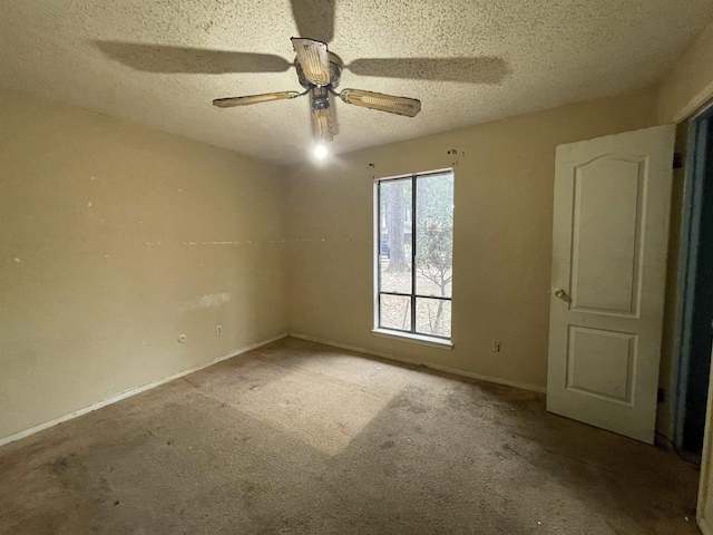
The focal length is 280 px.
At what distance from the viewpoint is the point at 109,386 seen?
2.54m

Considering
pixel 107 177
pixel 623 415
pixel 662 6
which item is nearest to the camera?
pixel 662 6

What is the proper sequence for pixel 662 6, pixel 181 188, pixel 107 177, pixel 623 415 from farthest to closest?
pixel 181 188, pixel 107 177, pixel 623 415, pixel 662 6

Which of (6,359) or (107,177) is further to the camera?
(107,177)

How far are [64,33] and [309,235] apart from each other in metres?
2.77

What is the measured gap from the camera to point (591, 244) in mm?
2064

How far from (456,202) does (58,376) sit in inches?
149

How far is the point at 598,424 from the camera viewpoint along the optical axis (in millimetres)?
2092

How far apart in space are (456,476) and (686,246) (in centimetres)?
203

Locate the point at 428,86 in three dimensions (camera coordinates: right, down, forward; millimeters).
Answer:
(519, -1309, 2059)

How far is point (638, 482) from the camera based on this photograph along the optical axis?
1628 millimetres

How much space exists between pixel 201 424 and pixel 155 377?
1.02m

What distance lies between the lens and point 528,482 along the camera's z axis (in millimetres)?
1651

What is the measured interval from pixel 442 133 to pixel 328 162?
150 centimetres

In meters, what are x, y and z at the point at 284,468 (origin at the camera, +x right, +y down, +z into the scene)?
(-0.45, 1.25, 1.77)

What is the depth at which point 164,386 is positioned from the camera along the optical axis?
9.28 ft

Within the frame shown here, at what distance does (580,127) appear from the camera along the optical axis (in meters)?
2.33

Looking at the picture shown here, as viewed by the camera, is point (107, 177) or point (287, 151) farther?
point (287, 151)

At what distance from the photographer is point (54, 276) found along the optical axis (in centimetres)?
223

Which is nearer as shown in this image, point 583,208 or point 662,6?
point 662,6

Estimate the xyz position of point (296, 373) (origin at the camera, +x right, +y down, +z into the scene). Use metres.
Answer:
(-0.64, 1.15, 3.07)

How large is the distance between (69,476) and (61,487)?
0.29 ft

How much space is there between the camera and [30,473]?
5.76 ft
